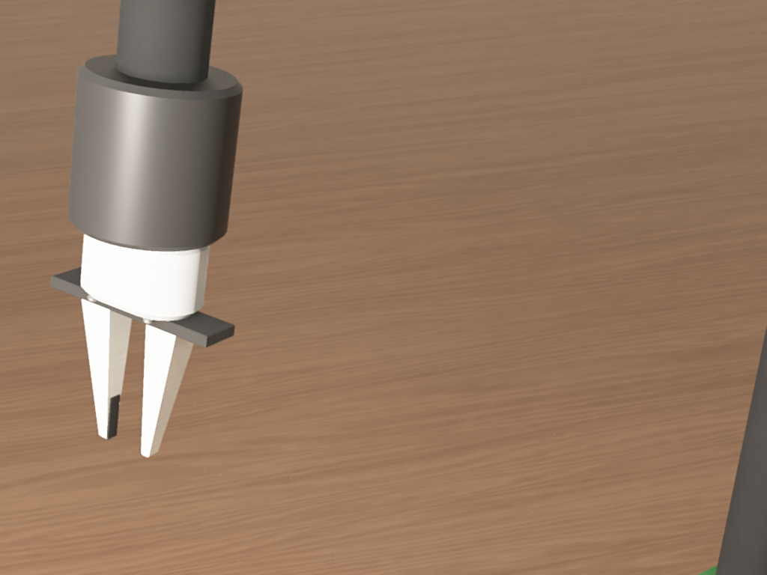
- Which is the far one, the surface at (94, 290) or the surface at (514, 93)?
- the surface at (514, 93)
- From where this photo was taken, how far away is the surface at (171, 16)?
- roughly 57.2 cm
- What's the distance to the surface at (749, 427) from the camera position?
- roughly 73.1 cm
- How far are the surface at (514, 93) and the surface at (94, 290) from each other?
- roughly 140.9 cm
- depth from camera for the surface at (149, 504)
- roughly 108.2 cm
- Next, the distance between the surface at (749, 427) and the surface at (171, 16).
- roughly 38.3 cm
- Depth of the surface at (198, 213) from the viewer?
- roughly 59.6 cm
